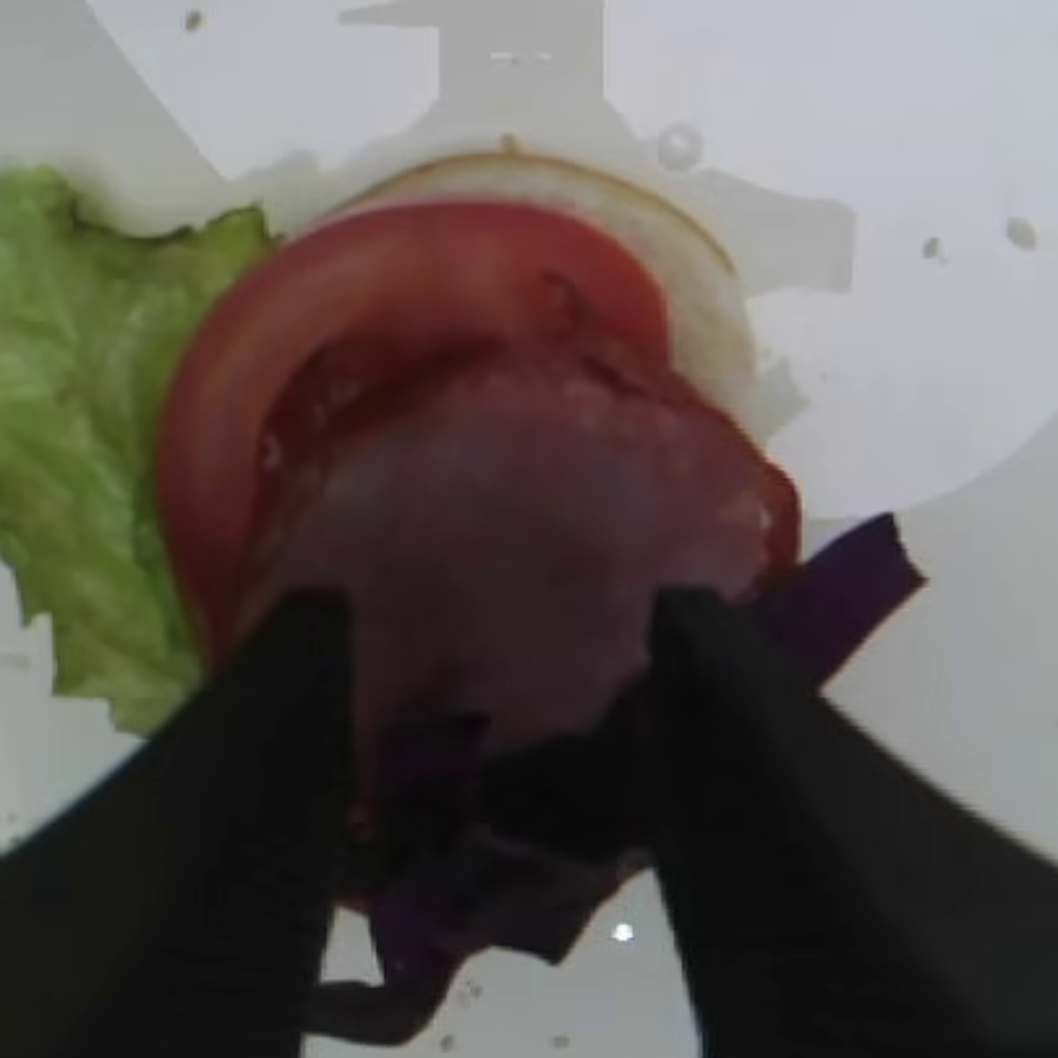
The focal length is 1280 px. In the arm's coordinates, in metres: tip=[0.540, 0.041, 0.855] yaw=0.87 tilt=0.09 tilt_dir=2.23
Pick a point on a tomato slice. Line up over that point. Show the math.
Tomato slice: at (283, 343)
Going straight down, the gripper lands at: (499, 594)
Offset right in the image ≈ -0.023 m
Offset up in the image ≈ 0.026 m
Image right, in the arm's axes = (cos(yaw), sin(yaw)) = (cos(0.87), sin(0.87)) = (0.645, 0.764)
Image up, in the arm's axes = (-sin(yaw), cos(yaw)) = (-0.764, 0.645)
Move = offset right × image right + offset up × image up = -0.023 × (0.645, 0.764) + 0.026 × (-0.764, 0.645) = (-0.035, -0.001) m
New position = tip + move = (0.540, 0.041) + (-0.035, -0.001) = (0.505, 0.040) m
Distance to move = √((-0.035)² + (-0.001)²) = 0.035 m
Already lined up (within 0.02 m)? 0.035 ≥ 0.02, so no
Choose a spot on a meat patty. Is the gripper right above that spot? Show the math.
Meat patty: at (547, 510)
Going straight down, the gripper lands at: (499, 594)
Offset right in the image ≈ 0.005 m
Offset up in the image ≈ 0.010 m
Image right, in the arm's axes = (cos(yaw), sin(yaw)) = (cos(0.87), sin(0.87)) = (0.645, 0.764)
Image up, in the arm's axes = (-sin(yaw), cos(yaw)) = (-0.764, 0.645)
Move = offset right × image right + offset up × image up = 0.005 × (0.645, 0.764) + 0.010 × (-0.764, 0.645) = (-0.004, 0.010) m
New position = tip + move = (0.540, 0.041) + (-0.004, 0.010) = (0.536, 0.051) m
Distance to move = √((-0.004)² + 0.010²) = 0.011 m
Lined up (within 0.02 m)? 0.011 < 0.02, so yes
